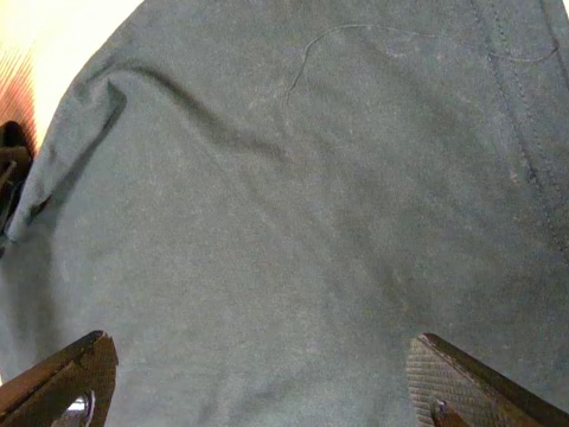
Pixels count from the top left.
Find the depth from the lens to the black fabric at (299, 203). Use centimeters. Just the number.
20.6

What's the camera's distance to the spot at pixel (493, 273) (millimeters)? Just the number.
167

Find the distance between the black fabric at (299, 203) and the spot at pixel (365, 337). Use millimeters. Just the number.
78

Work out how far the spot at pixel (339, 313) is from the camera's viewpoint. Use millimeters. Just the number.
208

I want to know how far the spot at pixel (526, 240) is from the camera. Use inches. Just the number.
6.2

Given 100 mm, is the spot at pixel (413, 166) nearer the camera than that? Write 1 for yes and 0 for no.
0

